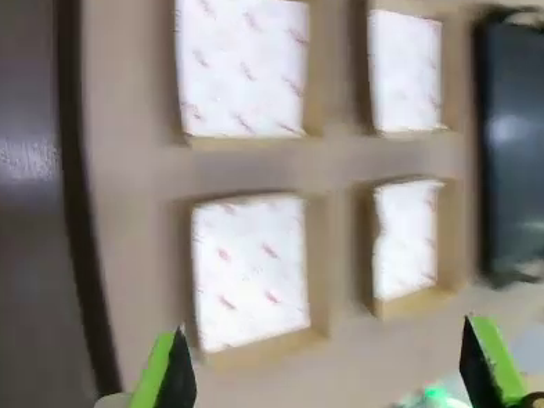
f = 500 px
Q1. Camera distance of the spot at (288, 152) in cm?
A1. 45.2

Q2. For this photo, is the spot at (348, 22) or the spot at (83, 269) closer to the camera?
A2. spot at (83, 269)

Q3. Find the depth of the spot at (486, 311). (Unit: cm)
A3. 66.3

Q4. Give me the depth of the spot at (233, 86). (Unit: cm)
A4. 41.1

Q5. How far away from the viewer does the spot at (180, 296) sit in cm?
A5. 41.0

